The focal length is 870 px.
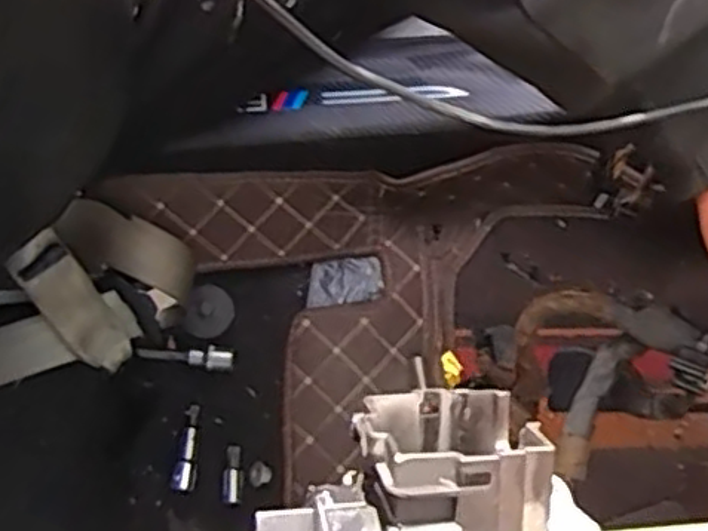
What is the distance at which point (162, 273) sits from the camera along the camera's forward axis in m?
0.708

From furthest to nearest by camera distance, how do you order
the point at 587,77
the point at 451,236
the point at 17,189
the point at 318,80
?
1. the point at 451,236
2. the point at 318,80
3. the point at 17,189
4. the point at 587,77

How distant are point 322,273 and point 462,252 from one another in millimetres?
128

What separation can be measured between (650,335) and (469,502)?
18.5 cm

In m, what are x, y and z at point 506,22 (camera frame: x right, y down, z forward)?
(0.059, -0.093, 0.335)

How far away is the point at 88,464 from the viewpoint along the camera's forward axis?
2.358 ft

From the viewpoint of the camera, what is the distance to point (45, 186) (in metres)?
0.423

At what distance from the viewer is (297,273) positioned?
2.572 feet

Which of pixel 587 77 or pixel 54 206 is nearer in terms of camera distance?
pixel 587 77

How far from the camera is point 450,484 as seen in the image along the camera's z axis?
254 millimetres

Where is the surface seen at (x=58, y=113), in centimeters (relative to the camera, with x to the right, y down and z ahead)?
(-13.5, -7.0, 39.9)

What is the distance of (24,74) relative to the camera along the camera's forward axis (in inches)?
14.51

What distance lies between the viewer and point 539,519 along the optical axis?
0.861 ft

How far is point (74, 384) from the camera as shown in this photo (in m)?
0.732

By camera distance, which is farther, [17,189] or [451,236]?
[451,236]

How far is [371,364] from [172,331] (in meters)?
0.175

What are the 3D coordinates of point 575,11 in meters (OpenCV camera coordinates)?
(0.079, -0.091, 0.312)

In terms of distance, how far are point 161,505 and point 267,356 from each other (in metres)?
0.152

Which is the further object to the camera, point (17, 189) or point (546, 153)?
point (546, 153)

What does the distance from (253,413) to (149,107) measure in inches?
10.62

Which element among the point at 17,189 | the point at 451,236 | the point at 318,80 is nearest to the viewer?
the point at 17,189

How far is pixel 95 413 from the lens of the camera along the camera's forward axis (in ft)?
2.396

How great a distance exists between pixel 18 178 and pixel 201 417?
0.383 metres
